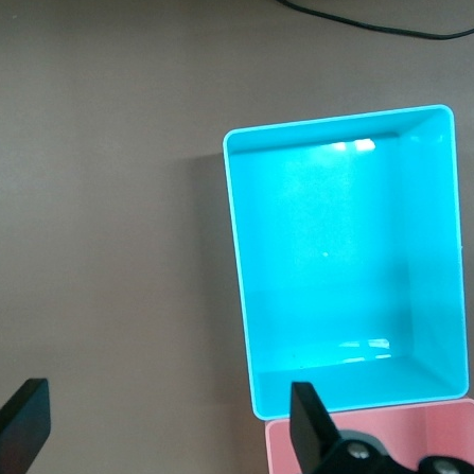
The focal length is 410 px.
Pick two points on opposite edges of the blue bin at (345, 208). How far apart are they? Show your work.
Real size ≈ 24.8 cm
Edge pixels: (239, 275), (460, 250)
Size in the image = √((460 − 239)² + (275 − 250)²) = 222 px
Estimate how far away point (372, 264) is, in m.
0.529
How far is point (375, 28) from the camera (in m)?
0.510
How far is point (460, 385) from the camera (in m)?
0.414
